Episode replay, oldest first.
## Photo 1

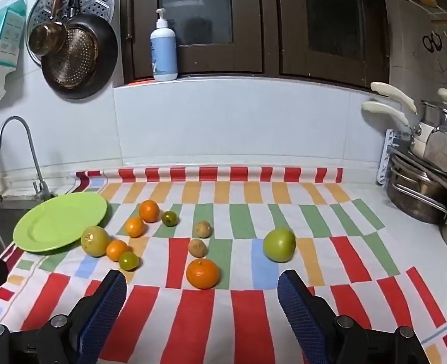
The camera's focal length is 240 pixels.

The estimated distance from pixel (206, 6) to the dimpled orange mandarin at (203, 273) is 0.614 m.
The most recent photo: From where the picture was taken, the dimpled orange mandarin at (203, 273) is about 0.279 m away.
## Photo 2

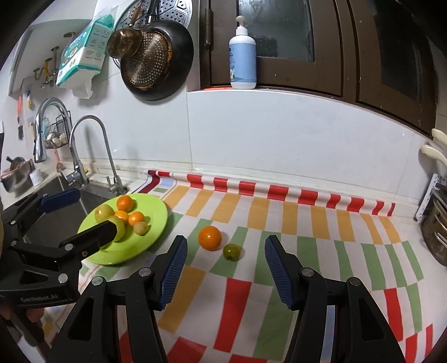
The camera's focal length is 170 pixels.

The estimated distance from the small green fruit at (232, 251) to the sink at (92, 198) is 0.510 m.
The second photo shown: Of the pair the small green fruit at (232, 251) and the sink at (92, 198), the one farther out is the sink.
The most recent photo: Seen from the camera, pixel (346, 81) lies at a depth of 0.276 m.
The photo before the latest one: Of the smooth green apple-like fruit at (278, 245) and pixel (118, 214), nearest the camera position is the smooth green apple-like fruit at (278, 245).
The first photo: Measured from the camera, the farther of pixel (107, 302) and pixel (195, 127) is pixel (195, 127).
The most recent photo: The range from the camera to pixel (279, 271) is 0.085 m.
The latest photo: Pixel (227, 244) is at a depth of 0.266 m.
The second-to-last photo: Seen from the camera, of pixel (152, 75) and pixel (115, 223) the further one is pixel (152, 75).
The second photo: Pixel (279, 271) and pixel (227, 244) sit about 0.187 m from each other.
